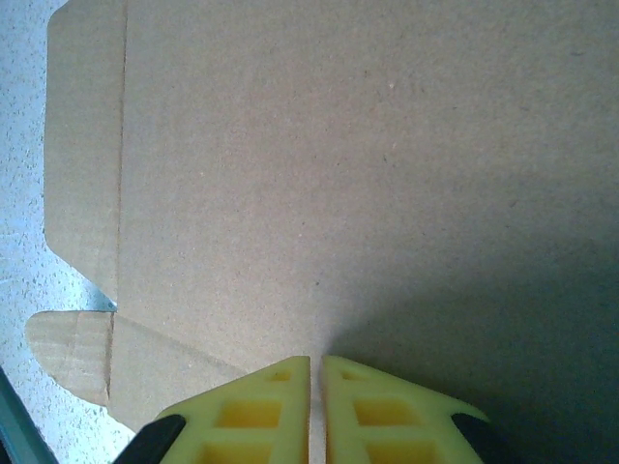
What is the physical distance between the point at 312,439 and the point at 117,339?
111mm

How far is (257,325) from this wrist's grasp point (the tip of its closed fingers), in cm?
2.8

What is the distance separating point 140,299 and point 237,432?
0.115 metres

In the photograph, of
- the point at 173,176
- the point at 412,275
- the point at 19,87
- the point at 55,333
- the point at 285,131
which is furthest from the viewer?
the point at 19,87

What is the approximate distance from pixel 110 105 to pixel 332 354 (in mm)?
158

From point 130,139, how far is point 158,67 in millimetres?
34

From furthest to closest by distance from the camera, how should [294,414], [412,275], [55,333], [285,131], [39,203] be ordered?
1. [39,203]
2. [55,333]
3. [285,131]
4. [412,275]
5. [294,414]

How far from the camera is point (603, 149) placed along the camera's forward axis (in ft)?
0.209

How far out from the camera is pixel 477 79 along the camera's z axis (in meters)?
0.076

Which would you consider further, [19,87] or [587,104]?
[19,87]

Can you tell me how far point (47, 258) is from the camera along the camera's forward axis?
0.757ft

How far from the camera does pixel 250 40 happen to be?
11.8 centimetres

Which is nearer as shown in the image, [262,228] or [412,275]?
[412,275]

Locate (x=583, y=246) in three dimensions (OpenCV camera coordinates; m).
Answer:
(0.048, 0.002, 0.066)

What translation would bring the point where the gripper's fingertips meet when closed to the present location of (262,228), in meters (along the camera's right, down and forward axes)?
(-0.016, -0.037, 0.021)

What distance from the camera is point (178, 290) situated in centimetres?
14.0

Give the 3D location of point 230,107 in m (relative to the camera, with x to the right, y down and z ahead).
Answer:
(-0.026, -0.042, 0.124)

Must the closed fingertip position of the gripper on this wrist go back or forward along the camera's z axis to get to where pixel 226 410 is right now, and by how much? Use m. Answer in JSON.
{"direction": "back", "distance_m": 0.025}

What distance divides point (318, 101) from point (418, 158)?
0.110 ft

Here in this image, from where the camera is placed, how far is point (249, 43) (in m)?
0.119

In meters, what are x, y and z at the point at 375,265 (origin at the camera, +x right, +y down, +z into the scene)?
(0.015, 0.007, 0.090)

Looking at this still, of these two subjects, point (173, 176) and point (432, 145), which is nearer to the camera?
point (432, 145)

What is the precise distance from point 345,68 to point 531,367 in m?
0.080

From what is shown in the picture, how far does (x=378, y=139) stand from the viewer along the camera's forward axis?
0.297ft

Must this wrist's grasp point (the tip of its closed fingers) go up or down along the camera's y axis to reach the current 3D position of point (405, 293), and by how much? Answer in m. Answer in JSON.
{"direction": "up", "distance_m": 0.022}

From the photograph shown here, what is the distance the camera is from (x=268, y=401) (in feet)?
0.230

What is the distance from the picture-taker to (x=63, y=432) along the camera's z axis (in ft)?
0.690
